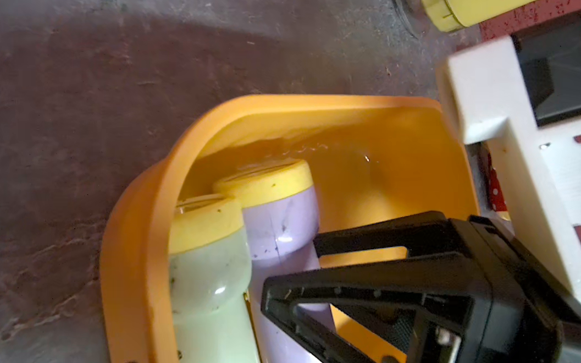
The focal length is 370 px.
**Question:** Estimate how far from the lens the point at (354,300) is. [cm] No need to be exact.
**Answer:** 14 centimetres

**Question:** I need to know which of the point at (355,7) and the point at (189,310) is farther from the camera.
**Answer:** The point at (355,7)

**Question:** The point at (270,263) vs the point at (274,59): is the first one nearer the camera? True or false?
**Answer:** True

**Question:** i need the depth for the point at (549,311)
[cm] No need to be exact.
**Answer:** 13 centimetres

